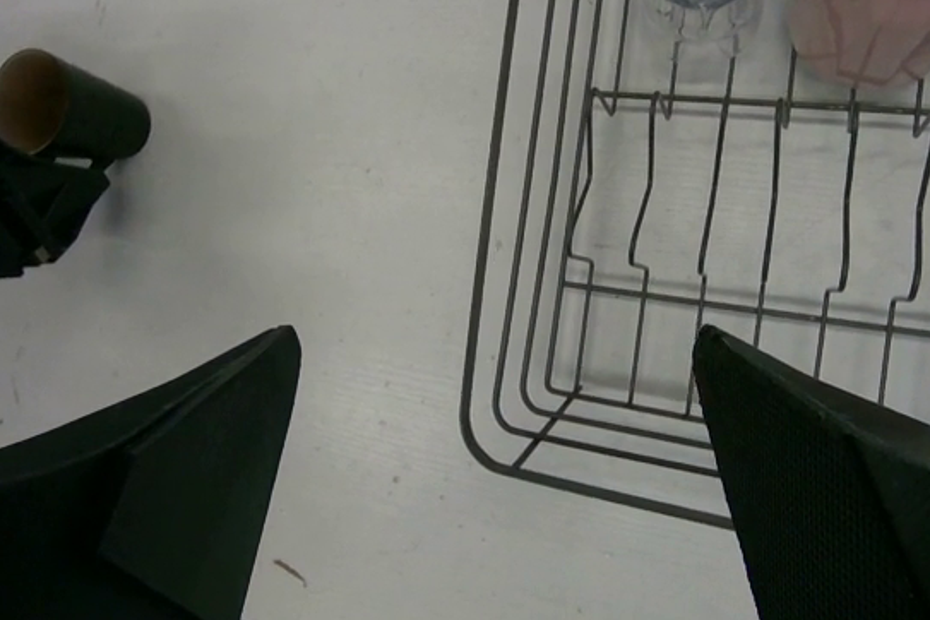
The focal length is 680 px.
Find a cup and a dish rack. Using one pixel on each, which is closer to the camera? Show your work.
Cup: pixel (50, 108), depth ≈ 45.9 cm
Dish rack: pixel (775, 204), depth ≈ 37.0 cm
Comparison: 37.0 < 45.9
Closer: dish rack
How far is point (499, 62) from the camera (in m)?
0.42
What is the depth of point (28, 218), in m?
0.38
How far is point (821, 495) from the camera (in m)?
0.09
